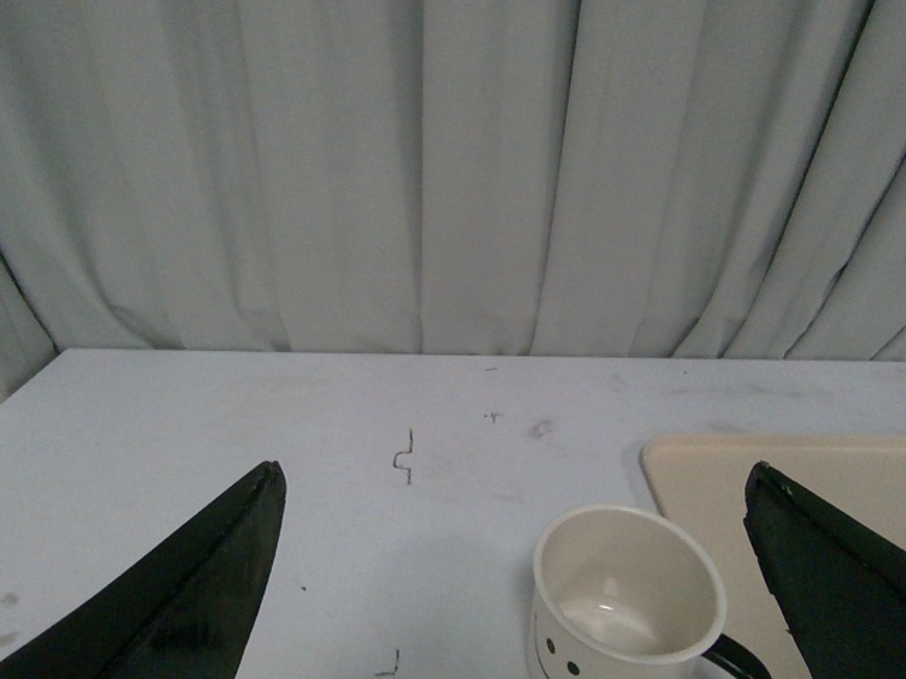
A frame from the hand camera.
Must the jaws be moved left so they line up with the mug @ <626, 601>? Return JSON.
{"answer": false}
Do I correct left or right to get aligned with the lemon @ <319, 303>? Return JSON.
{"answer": null}
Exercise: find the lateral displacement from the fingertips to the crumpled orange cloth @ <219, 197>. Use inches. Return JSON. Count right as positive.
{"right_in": null}
